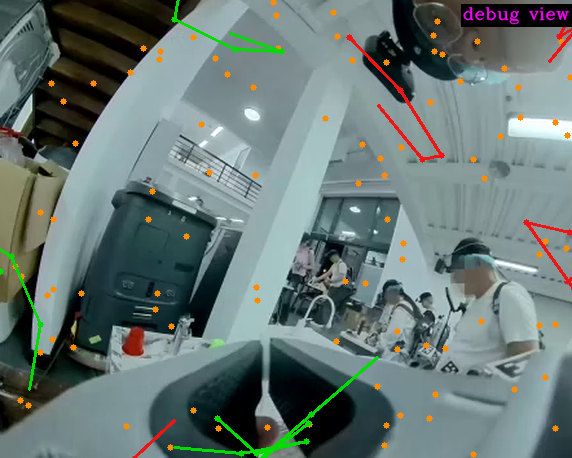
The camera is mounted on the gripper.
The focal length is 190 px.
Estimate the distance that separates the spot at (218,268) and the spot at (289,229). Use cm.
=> ~69 cm
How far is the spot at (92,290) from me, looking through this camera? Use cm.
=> ~68 cm
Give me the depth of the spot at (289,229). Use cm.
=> ~97 cm
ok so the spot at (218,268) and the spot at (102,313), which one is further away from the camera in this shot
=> the spot at (218,268)
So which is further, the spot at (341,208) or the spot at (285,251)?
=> the spot at (341,208)
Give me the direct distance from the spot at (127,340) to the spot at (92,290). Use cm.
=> ~52 cm
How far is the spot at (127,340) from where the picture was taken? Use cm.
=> ~45 cm
